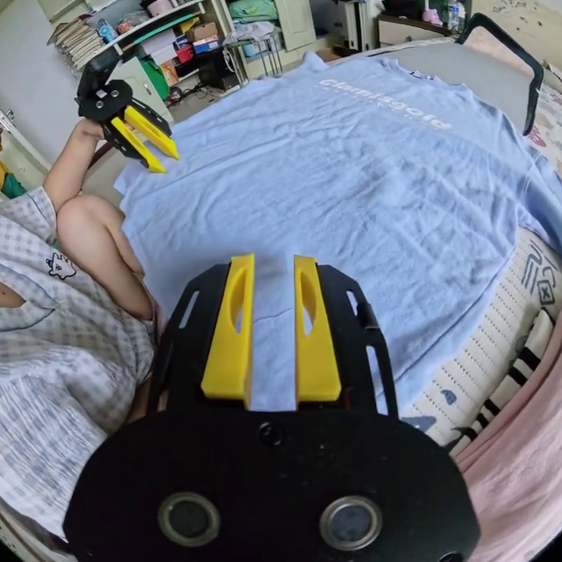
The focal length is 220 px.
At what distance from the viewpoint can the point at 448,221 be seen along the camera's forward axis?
197 millimetres

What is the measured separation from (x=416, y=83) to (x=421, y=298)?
480mm

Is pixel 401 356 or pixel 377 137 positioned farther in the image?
pixel 377 137

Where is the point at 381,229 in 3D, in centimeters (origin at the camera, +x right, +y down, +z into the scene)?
(10.3, -5.2, 21.2)

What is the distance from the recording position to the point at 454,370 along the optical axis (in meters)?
0.163

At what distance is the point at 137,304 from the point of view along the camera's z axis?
532 millimetres

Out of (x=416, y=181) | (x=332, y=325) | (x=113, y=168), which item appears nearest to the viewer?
(x=332, y=325)

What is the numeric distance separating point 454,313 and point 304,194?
202 mm

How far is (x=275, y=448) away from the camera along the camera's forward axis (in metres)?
0.044

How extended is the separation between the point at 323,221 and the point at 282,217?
45mm

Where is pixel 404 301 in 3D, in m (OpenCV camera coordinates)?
(0.111, 0.020, 0.184)

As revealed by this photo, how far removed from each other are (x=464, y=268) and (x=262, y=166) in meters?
0.273

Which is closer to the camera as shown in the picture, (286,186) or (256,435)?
(256,435)

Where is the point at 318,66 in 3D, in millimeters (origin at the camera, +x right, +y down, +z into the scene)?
(102, -546, 404)

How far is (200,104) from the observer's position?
153.7cm

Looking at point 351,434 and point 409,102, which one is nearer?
point 351,434

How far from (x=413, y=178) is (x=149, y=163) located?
0.382 m

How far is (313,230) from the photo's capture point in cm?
22.7

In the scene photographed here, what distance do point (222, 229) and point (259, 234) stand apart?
4.8 centimetres

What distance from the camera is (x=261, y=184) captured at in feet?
0.872

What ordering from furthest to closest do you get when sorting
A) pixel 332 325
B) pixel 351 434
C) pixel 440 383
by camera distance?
pixel 440 383 → pixel 332 325 → pixel 351 434

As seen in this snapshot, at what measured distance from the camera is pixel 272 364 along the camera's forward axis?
7.55 inches

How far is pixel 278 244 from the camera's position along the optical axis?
230 mm
